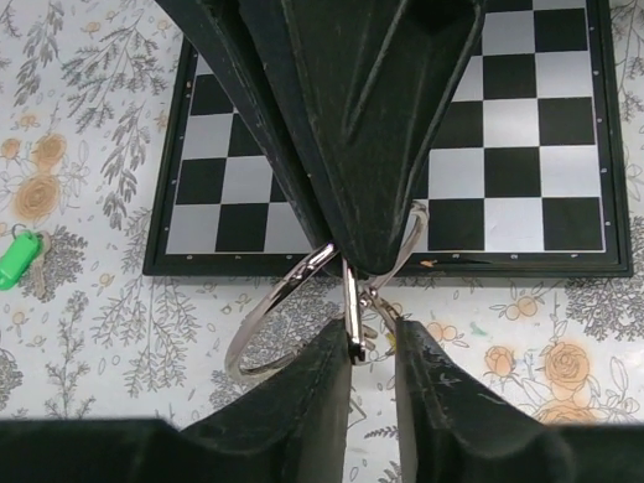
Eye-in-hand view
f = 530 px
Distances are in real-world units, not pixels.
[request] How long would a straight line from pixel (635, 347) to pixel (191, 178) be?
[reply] 31.4 centimeters
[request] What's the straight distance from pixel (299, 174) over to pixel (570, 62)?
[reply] 28.8 centimeters
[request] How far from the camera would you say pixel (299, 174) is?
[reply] 14.0 centimeters
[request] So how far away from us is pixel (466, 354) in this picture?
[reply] 32.3 centimeters
